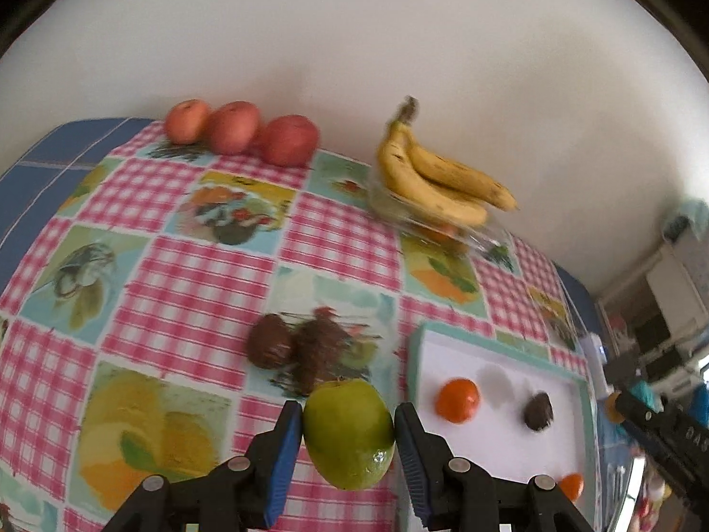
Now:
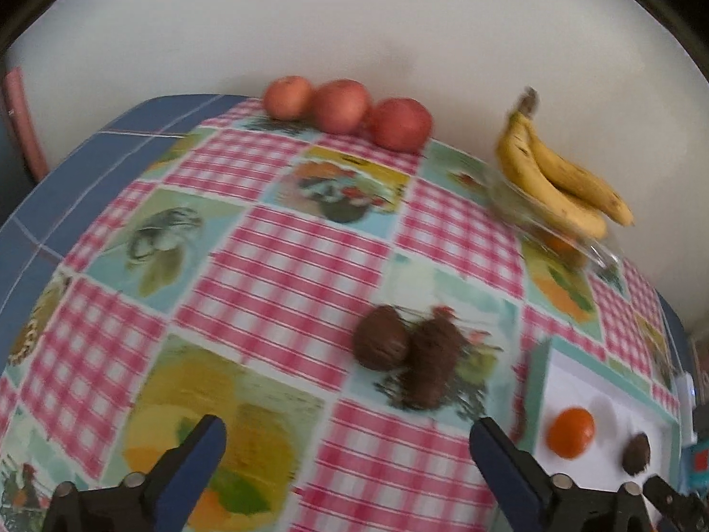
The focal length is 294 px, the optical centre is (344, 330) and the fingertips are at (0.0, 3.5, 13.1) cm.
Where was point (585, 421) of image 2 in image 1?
[468, 389]
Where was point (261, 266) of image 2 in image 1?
[168, 292]
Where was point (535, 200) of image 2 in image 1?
[409, 202]
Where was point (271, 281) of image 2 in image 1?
[177, 305]
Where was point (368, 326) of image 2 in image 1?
[258, 333]
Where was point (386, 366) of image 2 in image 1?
[275, 364]
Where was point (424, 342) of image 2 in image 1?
[305, 340]
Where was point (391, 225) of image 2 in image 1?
[276, 241]
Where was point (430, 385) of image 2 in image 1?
[314, 375]
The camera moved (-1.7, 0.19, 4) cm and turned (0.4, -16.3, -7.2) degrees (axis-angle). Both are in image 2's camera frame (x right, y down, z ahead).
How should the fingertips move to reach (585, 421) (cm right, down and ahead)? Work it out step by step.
In image 1: (468, 389)
Lens distortion: too large to triangulate
Depth ≈ 14.7 cm
Right of the camera ≈ 16.8 cm
Down from the camera ≈ 6.3 cm
From the fingertips = (right, down, depth) − fingertips = (16.8, 6.3, 14.7) − (0.0, 3.5, 13.1) = (16.8, 2.8, 1.6) cm
Between the fingers? no
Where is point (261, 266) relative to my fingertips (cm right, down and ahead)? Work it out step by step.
In image 1: (168, 292)
Lens distortion: too large to triangulate
Depth ≈ 20.5 cm
Right of the camera ≈ -6.1 cm
Down from the camera ≈ -4.7 cm
From the fingertips = (right, down, depth) − fingertips = (-6.1, -4.7, 20.5) − (0.0, 3.5, 13.1) = (-6.1, -8.2, 7.4) cm
Between the fingers? no
